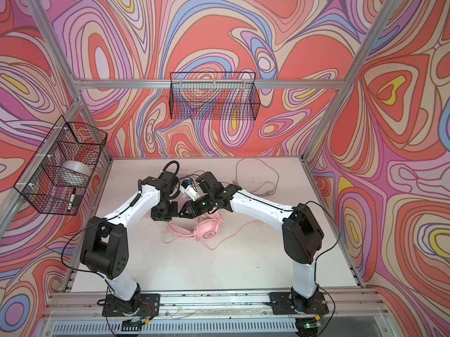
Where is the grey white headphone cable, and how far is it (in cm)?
(278, 179), 114.1 cm
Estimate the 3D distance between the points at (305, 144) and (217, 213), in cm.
77.5
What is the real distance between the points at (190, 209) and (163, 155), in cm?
61.2
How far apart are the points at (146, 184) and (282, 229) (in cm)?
40.0
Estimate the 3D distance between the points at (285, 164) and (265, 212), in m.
0.766
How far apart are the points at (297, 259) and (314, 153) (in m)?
0.884
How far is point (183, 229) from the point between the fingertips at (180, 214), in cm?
6.6
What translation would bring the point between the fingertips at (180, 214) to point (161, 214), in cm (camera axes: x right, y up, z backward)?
-6.6, 1.1, 6.7
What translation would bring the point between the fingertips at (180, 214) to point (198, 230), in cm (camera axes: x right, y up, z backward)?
7.1, -5.1, 5.7
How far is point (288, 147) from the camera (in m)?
1.262
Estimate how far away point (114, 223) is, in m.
0.478
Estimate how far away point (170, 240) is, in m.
0.902
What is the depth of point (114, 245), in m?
0.452
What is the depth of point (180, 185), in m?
0.795
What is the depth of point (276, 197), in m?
1.066
